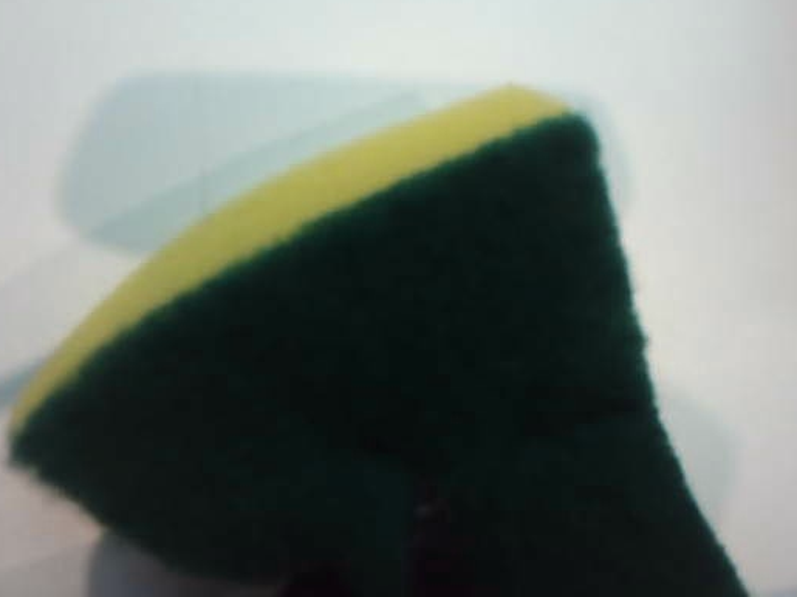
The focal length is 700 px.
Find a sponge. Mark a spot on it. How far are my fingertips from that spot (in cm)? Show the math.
Where the fingertips would meet: at (394, 509), depth ≈ 9.5 cm
Sponge: at (396, 325), depth ≈ 8.7 cm
Ahead = object depth - fingertip depth = 8.7 - 9.5 = -0.8 cm
Right of the fingertips ≈ 0.1 cm
Down from the fingertips ≈ -2.6 cm
Total distance = sqrt(ahead^2 + right^2 + down^2) = sqrt((-0.8)^2 + 0.1^2 + (-2.6)^2) = 2.7 cm
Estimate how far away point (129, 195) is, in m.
0.09
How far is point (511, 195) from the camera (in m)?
0.09
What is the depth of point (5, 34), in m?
0.08
